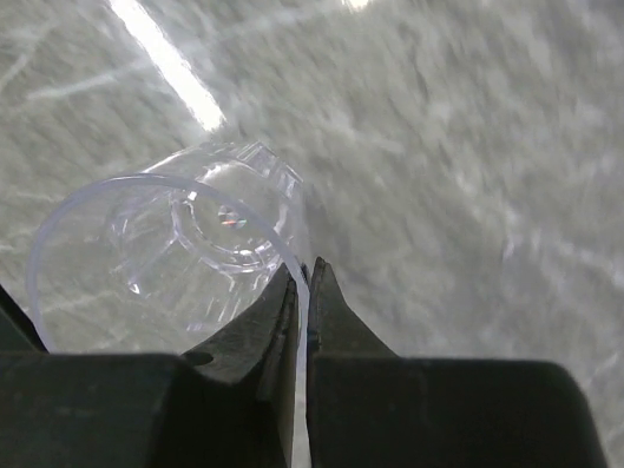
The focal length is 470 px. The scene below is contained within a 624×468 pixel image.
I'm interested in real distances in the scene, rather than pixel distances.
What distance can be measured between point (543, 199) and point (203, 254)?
0.617 ft

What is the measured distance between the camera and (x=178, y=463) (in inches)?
1.43

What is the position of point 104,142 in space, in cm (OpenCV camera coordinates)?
(-12.5, -5.6, 27.9)

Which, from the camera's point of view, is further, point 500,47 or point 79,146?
point 79,146

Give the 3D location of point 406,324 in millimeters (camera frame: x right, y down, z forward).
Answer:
(57, 55, 281)

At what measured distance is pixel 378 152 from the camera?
25.7cm

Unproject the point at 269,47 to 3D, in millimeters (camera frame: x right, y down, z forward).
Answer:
(-23, -103, 251)

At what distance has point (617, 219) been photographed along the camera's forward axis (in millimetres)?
248

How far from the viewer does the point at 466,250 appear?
0.26m

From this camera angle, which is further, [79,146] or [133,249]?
[79,146]

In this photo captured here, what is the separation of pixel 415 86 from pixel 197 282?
0.517 ft

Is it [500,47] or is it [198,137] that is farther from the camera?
[198,137]

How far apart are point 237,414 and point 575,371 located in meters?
0.28

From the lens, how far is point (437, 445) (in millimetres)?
30

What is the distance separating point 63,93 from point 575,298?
1.061 ft

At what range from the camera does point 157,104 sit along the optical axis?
0.27 m

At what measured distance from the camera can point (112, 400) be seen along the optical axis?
33 millimetres

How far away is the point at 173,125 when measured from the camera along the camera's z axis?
0.887 feet

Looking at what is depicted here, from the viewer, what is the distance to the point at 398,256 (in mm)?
271

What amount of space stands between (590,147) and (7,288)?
370 millimetres

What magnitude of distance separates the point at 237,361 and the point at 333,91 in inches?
8.10
